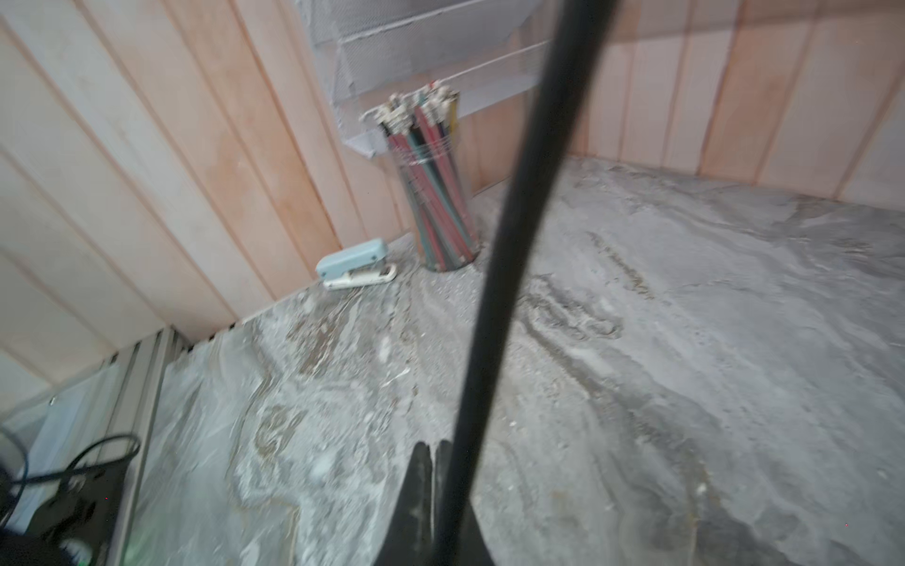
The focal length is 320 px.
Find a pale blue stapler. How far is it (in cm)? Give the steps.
Pixel: (356, 266)
Opposite edges: (349, 247), (361, 285)
Apparent size = sqrt((361 - 349)**2 + (285 - 247)**2) = 40 px
Physical size ~ 5.1 cm
Distance = focal length * physical size / apparent size = 320 * 5.1 / 40 = 40.8 cm
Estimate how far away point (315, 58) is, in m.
0.413
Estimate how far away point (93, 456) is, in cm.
31.7
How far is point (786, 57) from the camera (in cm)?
34.7
